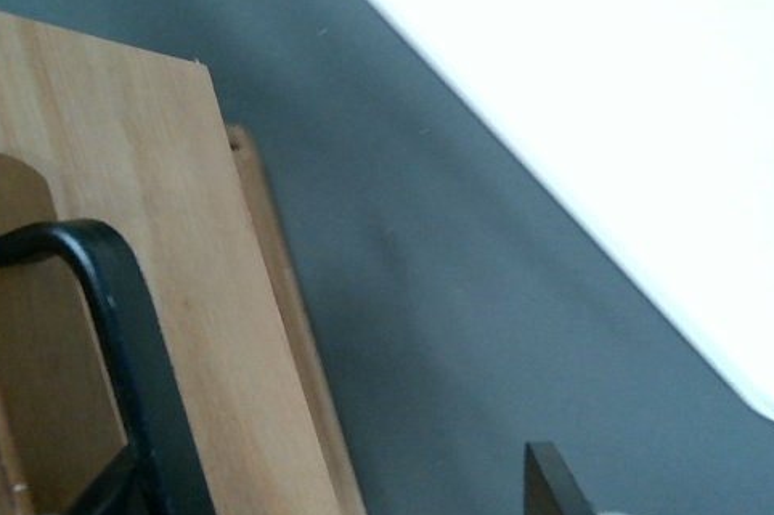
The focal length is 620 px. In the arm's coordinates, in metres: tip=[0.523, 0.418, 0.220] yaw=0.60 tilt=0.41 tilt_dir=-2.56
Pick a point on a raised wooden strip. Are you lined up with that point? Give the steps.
Raised wooden strip: pixel (7, 337)
Going straight down, the gripper lands at: (518, 283)
Gap right in the picture ≈ -0.071 m
Gap up in the picture ≈ 0.032 m (as if seen from straight overhead; perspective puts the point's pixel below the landing spot)
Picture right, in the arm's axes = (cos(yaw), sin(yaw)) = (cos(0.60), sin(0.60)) = (0.825, 0.565)
Picture up, in the arm's axes = (-sin(yaw), cos(yaw)) = (-0.565, 0.825)
Move = gap right * picture right + gap up * picture up = -0.071 * (0.825, 0.565) + 0.032 * (-0.565, 0.825) = (-0.077, -0.014) m
Target = tip + move = (0.523, 0.418) + (-0.077, -0.014) = (0.446, 0.404) m
Length of the move = sqrt((-0.077)^2 + (-0.014)^2) = 0.078 m
Lined up (within 0.02 m)? 0.078 >= 0.02, so no
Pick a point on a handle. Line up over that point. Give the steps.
Handle: pixel (151, 385)
Going straight down, the gripper lands at: (518, 283)
Gap right in the picture ≈ -0.028 m
Gap up in the picture ≈ 0.024 m (as if seen from straight overhead; perspective puts the point's pixel below the landing spot)
Picture right, in the arm's axes = (cos(yaw), sin(yaw)) = (cos(0.60), sin(0.60)) = (0.825, 0.565)
Picture up, in the arm's axes = (-sin(yaw), cos(yaw)) = (-0.565, 0.825)
Move = gap right * picture right + gap up * picture up = -0.028 * (0.825, 0.565) + 0.024 * (-0.565, 0.825) = (-0.037, 0.004) m
Target = tip + move = (0.523, 0.418) + (-0.037, 0.004) = (0.486, 0.422) m
Length of the move = sqrt((-0.037)^2 + 0.004^2) = 0.037 m
Lined up to begin with (within 0.02 m)? 0.037 >= 0.02, so no
